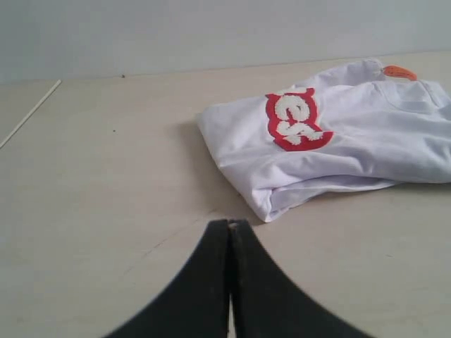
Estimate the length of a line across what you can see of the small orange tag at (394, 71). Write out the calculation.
Real size: about 4.7 cm
Opposite edges: (383, 69), (416, 75)
Size in pixels = sqrt((416 - 383)^2 + (75 - 69)^2) = 34 px
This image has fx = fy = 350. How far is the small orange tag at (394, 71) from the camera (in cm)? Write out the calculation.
Depth = focal length * real size / size in pixels = 350 * 4.7 / 34 = 48.4 cm
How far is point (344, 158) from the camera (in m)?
0.369
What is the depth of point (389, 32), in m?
0.639
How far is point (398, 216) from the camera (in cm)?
33.8
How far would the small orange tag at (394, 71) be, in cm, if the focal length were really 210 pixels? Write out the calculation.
Depth = focal length * real size / size in pixels = 210 * 4.7 / 34 = 29.0 cm
